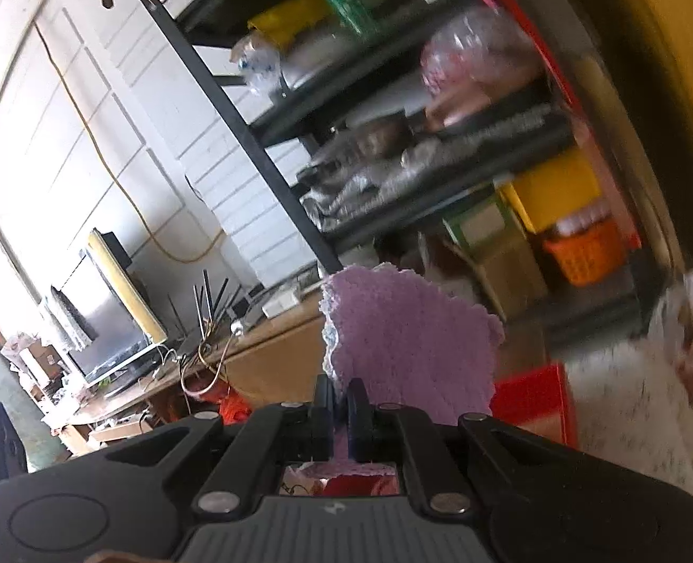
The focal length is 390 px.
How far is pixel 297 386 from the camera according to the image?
0.98m

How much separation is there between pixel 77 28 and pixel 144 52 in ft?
1.66

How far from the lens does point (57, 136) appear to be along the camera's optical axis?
1.31 meters

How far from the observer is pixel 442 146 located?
0.63 metres

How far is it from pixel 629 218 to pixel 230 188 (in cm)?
105.6

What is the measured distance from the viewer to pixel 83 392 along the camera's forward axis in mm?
1728

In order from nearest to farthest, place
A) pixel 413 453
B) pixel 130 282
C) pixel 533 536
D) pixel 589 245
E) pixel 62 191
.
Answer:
1. pixel 533 536
2. pixel 413 453
3. pixel 589 245
4. pixel 130 282
5. pixel 62 191

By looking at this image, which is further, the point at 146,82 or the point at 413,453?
the point at 146,82

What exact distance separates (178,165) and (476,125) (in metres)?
1.03

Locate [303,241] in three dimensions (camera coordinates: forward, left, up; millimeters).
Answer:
(1171, 128, 119)

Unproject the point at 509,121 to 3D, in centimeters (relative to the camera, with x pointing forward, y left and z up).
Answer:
(57.7, -27.1, 26.7)

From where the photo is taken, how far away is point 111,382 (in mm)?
1697

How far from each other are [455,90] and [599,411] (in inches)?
20.15

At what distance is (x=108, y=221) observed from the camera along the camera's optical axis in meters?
1.41

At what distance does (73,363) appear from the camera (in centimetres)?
167.3

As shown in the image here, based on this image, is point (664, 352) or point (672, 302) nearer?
point (664, 352)

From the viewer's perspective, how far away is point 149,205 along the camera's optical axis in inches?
52.65

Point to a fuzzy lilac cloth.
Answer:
[411,345]
